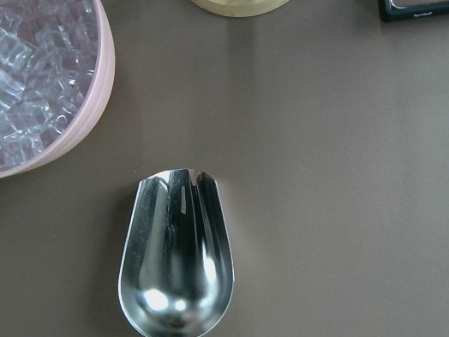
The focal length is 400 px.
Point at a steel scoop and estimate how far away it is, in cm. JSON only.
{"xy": [177, 252], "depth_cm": 34.9}
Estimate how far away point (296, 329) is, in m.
0.361
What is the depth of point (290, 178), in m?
0.366
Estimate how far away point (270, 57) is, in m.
0.372
